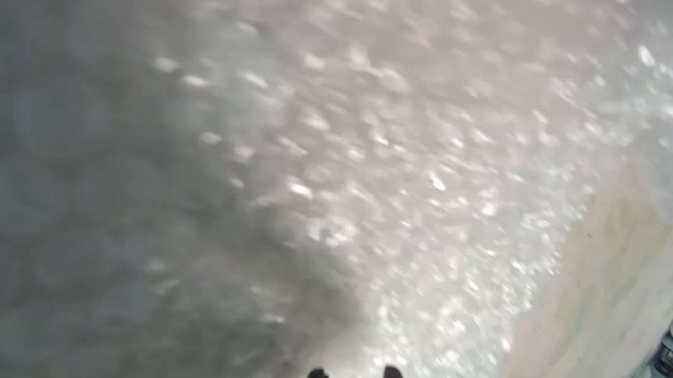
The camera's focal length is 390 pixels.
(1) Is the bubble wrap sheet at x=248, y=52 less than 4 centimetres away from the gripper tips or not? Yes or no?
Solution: no
